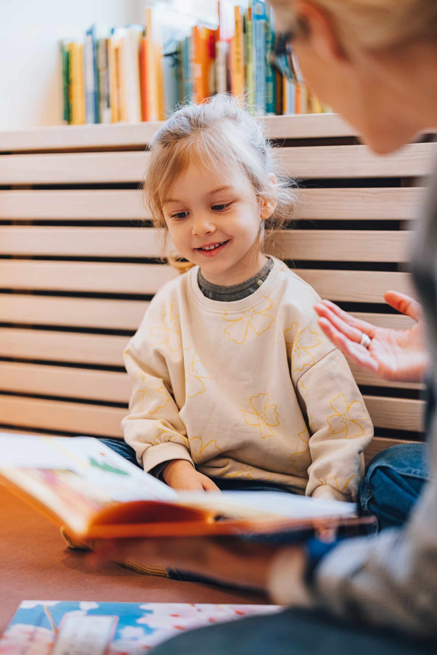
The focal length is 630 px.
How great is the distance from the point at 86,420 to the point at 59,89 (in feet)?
3.13

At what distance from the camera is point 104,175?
1.43 m

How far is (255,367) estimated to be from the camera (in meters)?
1.15

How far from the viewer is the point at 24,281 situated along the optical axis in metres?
1.56

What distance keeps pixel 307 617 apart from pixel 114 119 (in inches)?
57.0

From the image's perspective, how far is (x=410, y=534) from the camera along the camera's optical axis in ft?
1.55

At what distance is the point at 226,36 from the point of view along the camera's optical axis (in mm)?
1522

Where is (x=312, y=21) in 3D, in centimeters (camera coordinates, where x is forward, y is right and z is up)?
(57, 8, 28)

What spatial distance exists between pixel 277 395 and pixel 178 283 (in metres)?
0.31

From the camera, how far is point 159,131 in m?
1.15

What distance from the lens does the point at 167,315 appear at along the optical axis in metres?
1.24

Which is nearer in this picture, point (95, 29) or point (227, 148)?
point (227, 148)

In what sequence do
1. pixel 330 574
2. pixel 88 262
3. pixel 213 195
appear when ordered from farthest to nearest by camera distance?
pixel 88 262 > pixel 213 195 > pixel 330 574

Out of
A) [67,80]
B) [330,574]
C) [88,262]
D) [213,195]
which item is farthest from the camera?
[67,80]

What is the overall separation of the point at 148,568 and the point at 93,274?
684mm

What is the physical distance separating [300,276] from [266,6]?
67 centimetres

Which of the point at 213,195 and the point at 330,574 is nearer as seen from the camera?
the point at 330,574

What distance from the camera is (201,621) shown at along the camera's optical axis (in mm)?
869

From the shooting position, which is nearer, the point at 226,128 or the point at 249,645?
the point at 249,645

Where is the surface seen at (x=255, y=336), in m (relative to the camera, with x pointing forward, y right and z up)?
(1.14, 0.07, -0.02)

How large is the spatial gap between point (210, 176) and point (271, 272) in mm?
215

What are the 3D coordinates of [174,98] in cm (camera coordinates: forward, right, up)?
(163, -11, 59)

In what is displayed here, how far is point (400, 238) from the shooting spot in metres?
1.20
